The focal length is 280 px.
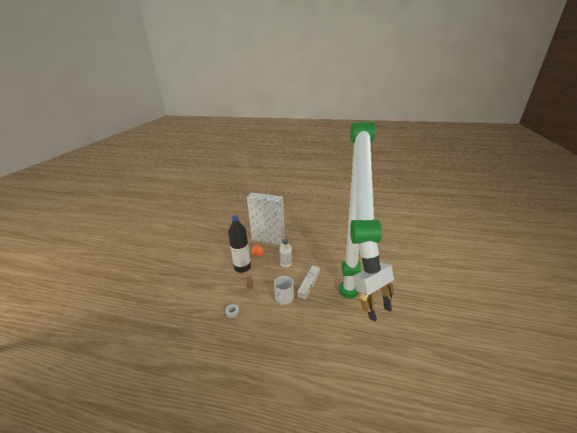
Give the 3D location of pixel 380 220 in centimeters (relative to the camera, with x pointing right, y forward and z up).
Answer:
(60.3, 183.5, -2.6)

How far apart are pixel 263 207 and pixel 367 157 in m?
0.762

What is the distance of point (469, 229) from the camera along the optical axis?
1.720 meters

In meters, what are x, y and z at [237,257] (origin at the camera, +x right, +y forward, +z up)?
(-0.254, 1.400, -0.204)

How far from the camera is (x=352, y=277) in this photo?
1.237 meters

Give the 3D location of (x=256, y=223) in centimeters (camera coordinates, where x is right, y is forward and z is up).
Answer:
(-18.4, 161.5, -3.9)

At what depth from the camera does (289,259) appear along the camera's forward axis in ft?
4.792

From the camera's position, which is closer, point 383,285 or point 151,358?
point 383,285

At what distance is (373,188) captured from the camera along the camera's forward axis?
2241 millimetres

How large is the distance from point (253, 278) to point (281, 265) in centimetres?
16.4

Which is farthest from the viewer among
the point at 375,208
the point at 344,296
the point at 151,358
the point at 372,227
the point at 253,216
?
the point at 375,208

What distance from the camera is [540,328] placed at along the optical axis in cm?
112.5

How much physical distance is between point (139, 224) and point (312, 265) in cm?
122.7

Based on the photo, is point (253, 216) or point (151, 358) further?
point (253, 216)

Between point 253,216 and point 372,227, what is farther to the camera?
point 253,216

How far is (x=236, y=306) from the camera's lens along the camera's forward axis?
1243 millimetres

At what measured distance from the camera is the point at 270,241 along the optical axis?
1.653m

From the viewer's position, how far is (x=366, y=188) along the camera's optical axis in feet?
2.737

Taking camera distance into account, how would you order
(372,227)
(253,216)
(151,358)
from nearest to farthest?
1. (372,227)
2. (151,358)
3. (253,216)

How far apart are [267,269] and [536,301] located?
1.232m

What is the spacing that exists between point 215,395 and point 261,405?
0.528ft

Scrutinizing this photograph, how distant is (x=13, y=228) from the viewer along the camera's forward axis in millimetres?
1882

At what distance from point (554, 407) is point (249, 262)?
1.240 m
